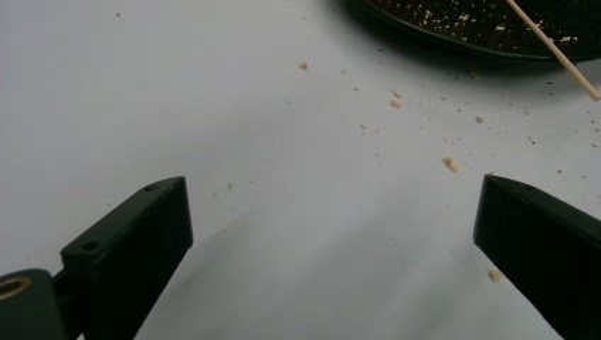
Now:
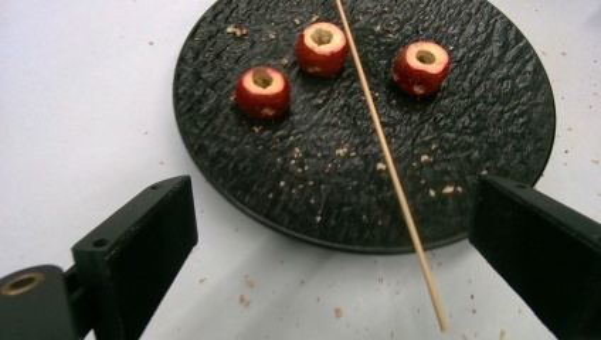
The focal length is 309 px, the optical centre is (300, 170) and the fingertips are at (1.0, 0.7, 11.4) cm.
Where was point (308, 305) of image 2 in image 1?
[451, 113]
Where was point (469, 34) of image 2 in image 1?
out of view
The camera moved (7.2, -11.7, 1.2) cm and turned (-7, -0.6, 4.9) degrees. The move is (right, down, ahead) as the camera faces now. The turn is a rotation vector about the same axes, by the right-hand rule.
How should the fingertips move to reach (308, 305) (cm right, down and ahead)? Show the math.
Same point in image 1: (451, 113)
Lens distortion: small
Without the rotation = (451, 113) rotated by (7, 0.6, -4.9) degrees = (453, 59)
Disparity in y = 59 - 305 = -246 px
Pixels from centre = 59 - 170 = -111 px
Depth = (focal length * move down - pixels from centre * move ahead) / disparity = (309 * (-11.7) - (-111) * 1.2) / (-246) = (-3615.3 - (-133.2)) / (-246) = -3482.1 / (-246) = 14.2 cm
Right of the camera = (x - centre x) * depth / focal length = (308 - 300) * 14.2 / 309 = 0.4 cm
Down from the camera = (y - centre y) * depth / focal length = (305 - 170) * 14.2 / 309 = 6.2 cm
From the fingertips = (right, down, depth) - fingertips = (0.4, 6.2, 14.2) - (1.0, 0.7, 11.4) = (-0.6, 5.5, 2.8) cm
Between the fingers? no
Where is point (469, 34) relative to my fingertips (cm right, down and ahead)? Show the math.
Same point in image 1: out of view, so can't triangulate
Depth: about 19.5 cm
Right of the camera: about 10.8 cm
Down from the camera: about -8.7 cm
From the fingertips = (right, down, depth) - fingertips = (10.8, -8.7, 19.5) - (1.0, 0.7, 11.4) = (9.8, -9.4, 8.1) cm
Between the fingers? no
